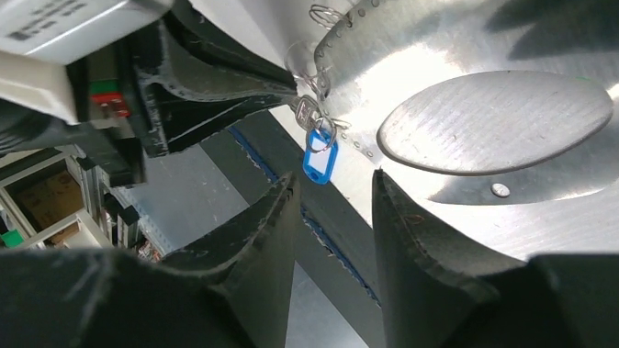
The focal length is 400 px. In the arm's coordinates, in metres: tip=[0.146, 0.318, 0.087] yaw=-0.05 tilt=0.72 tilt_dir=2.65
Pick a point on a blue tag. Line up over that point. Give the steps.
Blue tag: pixel (317, 160)
Where the gripper would land: (425, 103)
Gap right in the picture: about -0.073 m
Gap up in the picture: about -0.071 m
Picture right, in the arm's axes = (cos(yaw), sin(yaw)) = (cos(-0.05), sin(-0.05)) = (0.999, -0.050)
Picture up, in the arm's axes = (-sin(yaw), cos(yaw)) = (0.050, 0.999)
Move = gap right * picture right + gap up * picture up = -0.073 * (0.999, -0.050) + (-0.071) * (0.050, 0.999) = (-0.076, -0.067) m
Goal = tip + move = (0.146, 0.318) + (-0.076, -0.067) = (0.070, 0.251) m
Distance to move = sqrt((-0.076)^2 + (-0.067)^2) = 0.101 m
Lined up already (within 0.02 m)? 0.101 >= 0.02, so no
